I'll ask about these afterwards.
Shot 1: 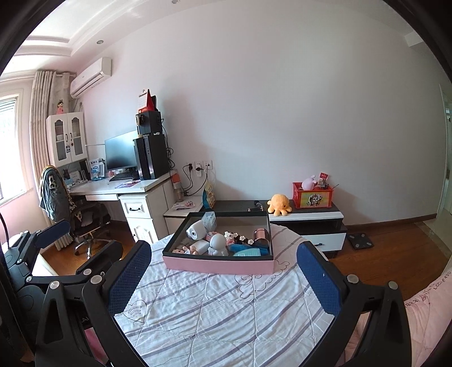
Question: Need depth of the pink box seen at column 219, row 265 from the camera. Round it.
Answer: 39 centimetres.

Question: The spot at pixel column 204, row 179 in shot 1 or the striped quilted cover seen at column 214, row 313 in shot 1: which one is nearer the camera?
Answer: The striped quilted cover seen at column 214, row 313 in shot 1.

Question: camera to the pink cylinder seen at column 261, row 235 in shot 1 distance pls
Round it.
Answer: 47 centimetres.

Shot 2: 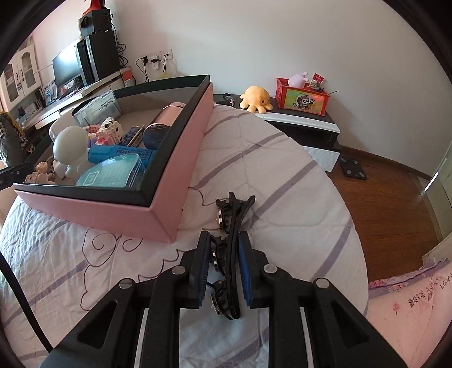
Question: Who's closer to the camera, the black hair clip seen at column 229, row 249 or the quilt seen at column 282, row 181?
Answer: The black hair clip.

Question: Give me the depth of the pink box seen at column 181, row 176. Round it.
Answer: 14 centimetres.

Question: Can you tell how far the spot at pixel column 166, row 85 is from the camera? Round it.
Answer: 24 centimetres.

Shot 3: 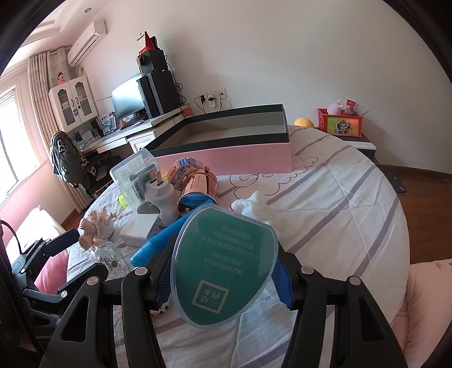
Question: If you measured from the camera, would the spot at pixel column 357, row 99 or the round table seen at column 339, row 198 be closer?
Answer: The round table seen at column 339, row 198.

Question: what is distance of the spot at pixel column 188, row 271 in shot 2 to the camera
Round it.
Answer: 8 centimetres.

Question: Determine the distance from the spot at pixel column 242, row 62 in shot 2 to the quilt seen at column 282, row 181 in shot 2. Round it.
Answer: 116 centimetres.

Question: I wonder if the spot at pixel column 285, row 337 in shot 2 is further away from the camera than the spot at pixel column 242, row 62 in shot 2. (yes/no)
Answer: No.

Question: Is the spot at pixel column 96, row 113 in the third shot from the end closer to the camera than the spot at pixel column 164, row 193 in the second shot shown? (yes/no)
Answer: No.

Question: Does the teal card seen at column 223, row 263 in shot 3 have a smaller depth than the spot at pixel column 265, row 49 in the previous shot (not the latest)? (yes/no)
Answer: Yes.

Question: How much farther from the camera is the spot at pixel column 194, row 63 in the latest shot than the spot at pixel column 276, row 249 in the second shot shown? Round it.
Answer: 105 centimetres.

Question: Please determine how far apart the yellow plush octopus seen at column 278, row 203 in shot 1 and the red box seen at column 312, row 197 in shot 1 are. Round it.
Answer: 31 centimetres.

